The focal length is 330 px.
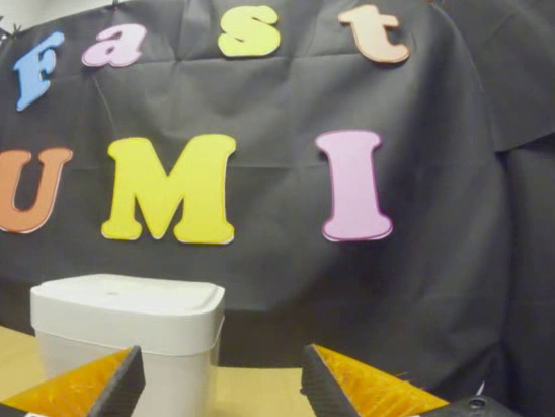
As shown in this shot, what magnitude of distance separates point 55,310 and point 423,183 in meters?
0.792

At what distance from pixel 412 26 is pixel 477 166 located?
537 mm

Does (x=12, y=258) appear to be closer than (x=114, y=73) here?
Yes

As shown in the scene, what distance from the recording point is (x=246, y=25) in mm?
873

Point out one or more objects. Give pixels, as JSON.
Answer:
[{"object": "bin", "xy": [145, 383]}]

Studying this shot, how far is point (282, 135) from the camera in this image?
809mm

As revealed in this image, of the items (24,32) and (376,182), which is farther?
(24,32)

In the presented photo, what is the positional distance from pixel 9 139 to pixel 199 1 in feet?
2.821

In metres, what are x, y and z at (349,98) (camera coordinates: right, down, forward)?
(0.202, -0.329, 0.808)

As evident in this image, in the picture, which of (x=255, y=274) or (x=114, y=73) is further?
(x=114, y=73)

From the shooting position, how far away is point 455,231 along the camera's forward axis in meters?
0.723

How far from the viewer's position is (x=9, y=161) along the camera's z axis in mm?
761

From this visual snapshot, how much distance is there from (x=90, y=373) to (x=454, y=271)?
0.805m

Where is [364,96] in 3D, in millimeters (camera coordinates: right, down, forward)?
(241, -335, 801)

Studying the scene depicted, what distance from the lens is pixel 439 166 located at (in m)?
0.750

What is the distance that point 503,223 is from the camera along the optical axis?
696 millimetres

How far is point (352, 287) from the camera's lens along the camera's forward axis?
0.728 metres

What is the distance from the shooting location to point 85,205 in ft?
2.508
